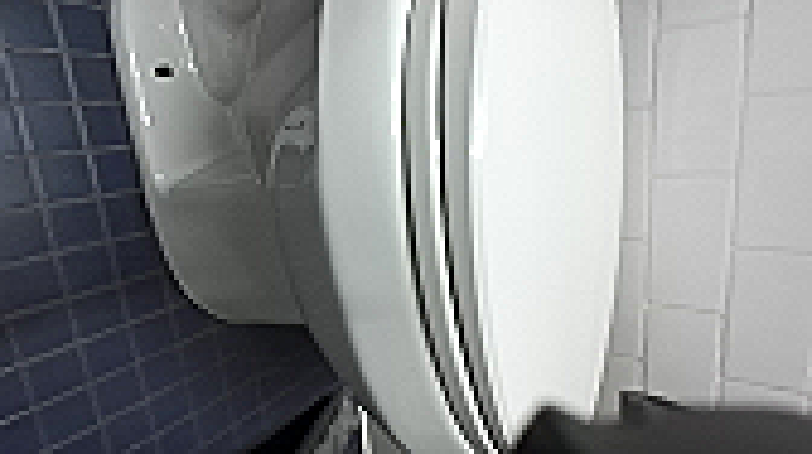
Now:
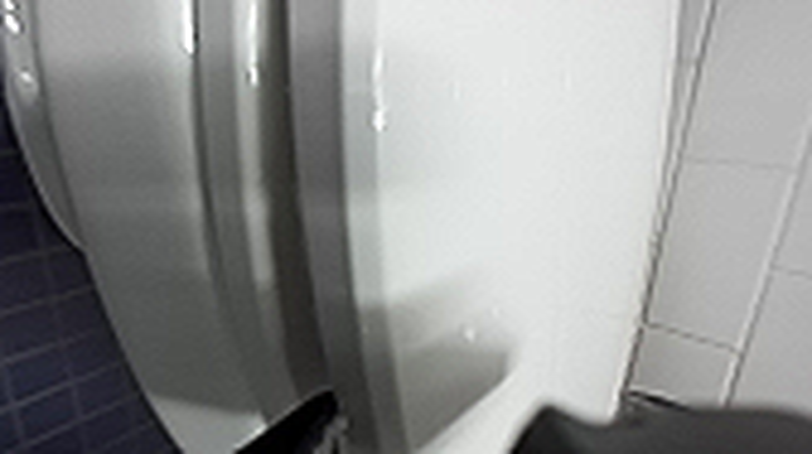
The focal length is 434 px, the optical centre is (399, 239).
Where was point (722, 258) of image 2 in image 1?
[696, 244]
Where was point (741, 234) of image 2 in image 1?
[706, 225]
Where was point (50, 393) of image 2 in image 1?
[182, 422]
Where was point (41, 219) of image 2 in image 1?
[171, 282]
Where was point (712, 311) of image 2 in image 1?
[696, 285]
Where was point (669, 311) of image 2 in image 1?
[665, 291]
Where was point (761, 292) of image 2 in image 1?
[728, 266]
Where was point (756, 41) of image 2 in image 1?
[689, 89]
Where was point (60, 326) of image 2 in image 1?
[186, 365]
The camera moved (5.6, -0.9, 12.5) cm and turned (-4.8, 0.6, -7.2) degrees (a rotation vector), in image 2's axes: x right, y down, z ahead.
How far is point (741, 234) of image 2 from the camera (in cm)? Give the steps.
Match in image 1: (706, 225)
Lens distortion: small
With the camera's turn undone = (706, 225) rotated by (4.8, -0.6, 7.2) degrees = (702, 227)
Disparity in x = 702 - 741 = -39 px
Pixels from centre = 702 - 399 = 303 px
Depth = (focal length * move right - pixels from centre * move ahead) / disparity = (434 * 5.6 - 303 * 12.5) / (-39) = (2430.4 - 3787.5) / (-39) = -1357.1 / (-39) = 34.8 cm
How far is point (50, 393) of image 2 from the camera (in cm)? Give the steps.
Match in image 1: (182, 422)
Lens distortion: small
With the camera's turn undone = (182, 422) rotated by (4.8, -0.6, 7.2) degrees = (164, 354)
Disparity in x = 164 - 50 = 114 px
Pixels from centre = 164 - 399 = -235 px
Depth = (focal length * move right - pixels from centre * move ahead) / disparity = (434 * 5.6 - (-235) * 12.5) / 114 = (2430.4 - (-2937.5)) / 114 = 5367.9 / 114 = 47.1 cm
